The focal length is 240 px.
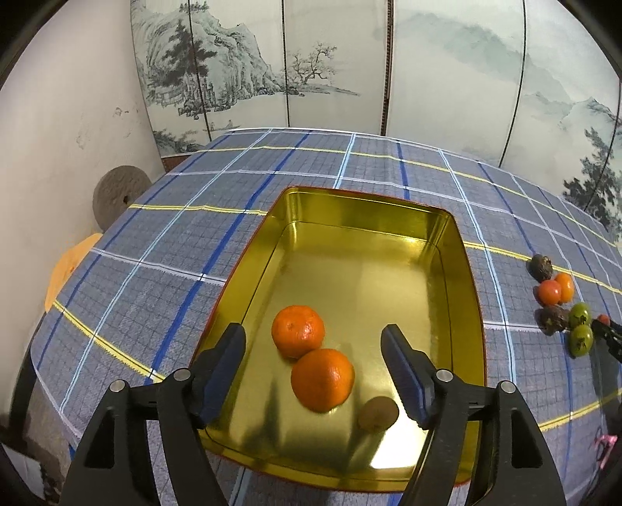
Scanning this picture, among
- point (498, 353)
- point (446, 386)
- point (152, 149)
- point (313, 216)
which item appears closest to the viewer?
point (446, 386)

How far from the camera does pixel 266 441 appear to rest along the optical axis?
0.13 meters

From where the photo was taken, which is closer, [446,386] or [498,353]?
[446,386]

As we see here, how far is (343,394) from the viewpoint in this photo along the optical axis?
12.8 centimetres

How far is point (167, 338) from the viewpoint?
17.7 cm

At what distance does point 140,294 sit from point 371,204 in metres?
0.26

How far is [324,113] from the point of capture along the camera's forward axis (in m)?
0.86

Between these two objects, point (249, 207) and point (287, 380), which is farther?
point (249, 207)

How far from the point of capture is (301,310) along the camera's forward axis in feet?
0.54

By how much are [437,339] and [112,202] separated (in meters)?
1.60

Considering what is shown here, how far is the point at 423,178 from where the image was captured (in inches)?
13.85

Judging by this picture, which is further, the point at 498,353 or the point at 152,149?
the point at 152,149

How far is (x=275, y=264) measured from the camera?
0.752 ft

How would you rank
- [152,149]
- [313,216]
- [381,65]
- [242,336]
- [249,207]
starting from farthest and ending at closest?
[152,149], [381,65], [249,207], [313,216], [242,336]

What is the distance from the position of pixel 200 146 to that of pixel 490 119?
58.19 inches

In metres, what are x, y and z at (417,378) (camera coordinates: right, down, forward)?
(0.037, 0.040, 0.071)

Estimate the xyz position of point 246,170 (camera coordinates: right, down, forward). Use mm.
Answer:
(-110, -158, 374)

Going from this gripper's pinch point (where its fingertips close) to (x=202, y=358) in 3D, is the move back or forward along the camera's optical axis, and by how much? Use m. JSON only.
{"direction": "back", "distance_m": 0.050}

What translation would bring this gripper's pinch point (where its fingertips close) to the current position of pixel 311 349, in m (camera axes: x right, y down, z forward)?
(0.000, 0.023, 0.023)

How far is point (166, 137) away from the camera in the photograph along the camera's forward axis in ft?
3.94

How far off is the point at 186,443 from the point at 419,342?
178mm

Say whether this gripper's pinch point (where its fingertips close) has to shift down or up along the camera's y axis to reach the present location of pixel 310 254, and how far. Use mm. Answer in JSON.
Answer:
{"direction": "up", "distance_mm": 43}

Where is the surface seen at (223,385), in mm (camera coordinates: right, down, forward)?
(-33, 47, 78)

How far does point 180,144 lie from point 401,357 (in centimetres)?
164.4

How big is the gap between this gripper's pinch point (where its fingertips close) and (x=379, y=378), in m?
0.08

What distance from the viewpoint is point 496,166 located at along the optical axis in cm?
67.3

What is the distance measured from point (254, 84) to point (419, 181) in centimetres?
100.4
